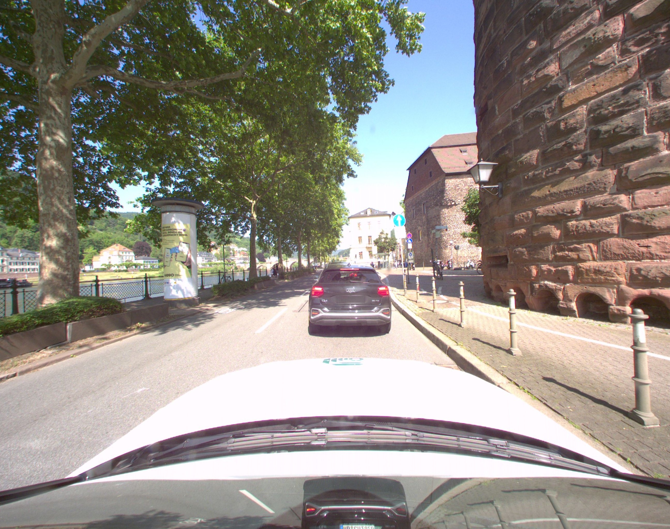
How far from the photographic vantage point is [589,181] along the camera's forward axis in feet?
15.6

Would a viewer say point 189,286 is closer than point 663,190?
No

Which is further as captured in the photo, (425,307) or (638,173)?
(425,307)

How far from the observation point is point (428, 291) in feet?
34.2

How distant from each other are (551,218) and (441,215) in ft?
122

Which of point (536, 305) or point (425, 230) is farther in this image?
point (425, 230)

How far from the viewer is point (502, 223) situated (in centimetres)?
653

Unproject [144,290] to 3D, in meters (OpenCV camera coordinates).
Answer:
(-9.81, 1.38, 12.60)

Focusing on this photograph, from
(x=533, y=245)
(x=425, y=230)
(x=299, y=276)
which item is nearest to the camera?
(x=533, y=245)

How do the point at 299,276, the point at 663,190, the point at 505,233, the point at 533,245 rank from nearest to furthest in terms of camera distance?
1. the point at 663,190
2. the point at 533,245
3. the point at 505,233
4. the point at 299,276

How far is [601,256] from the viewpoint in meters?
4.67

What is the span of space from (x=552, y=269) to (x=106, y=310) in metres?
10.4

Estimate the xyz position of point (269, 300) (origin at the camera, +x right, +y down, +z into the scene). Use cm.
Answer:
(-309, 164, 1104)

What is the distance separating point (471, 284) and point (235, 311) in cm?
1066

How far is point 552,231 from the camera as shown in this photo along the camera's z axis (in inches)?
208

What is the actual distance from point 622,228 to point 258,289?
16.7 metres

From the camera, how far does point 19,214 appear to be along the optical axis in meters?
11.1

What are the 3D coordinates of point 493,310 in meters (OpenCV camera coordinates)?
(3.76, 1.14, 6.13)

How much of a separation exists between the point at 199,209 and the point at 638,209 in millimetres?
13298

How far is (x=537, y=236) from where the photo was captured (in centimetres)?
558

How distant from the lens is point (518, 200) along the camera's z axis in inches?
237

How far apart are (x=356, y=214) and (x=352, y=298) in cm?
6657

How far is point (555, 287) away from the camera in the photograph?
17.4 feet
